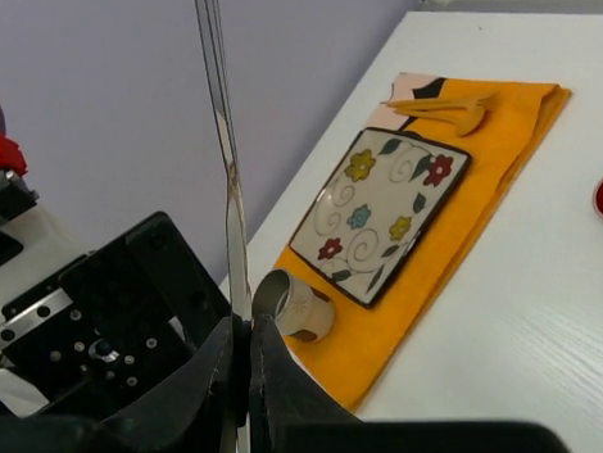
What distance separates the small cup at x=290, y=304 from the camera?
(A) 1.302 metres
(B) 0.872 metres
(C) 0.584 metres
(D) 1.944 metres
=> C
What distance separates the flowered square plate at x=380, y=208 from the camera?
(A) 0.649 metres
(B) 0.304 metres
=> A
What distance separates the spot at x=331, y=57 from the camera?
(A) 0.847 metres
(B) 0.427 metres
(C) 0.601 metres
=> A
What distance separates the spot at x=539, y=221 from the camera?
(A) 0.268 metres
(B) 0.493 metres
=> B
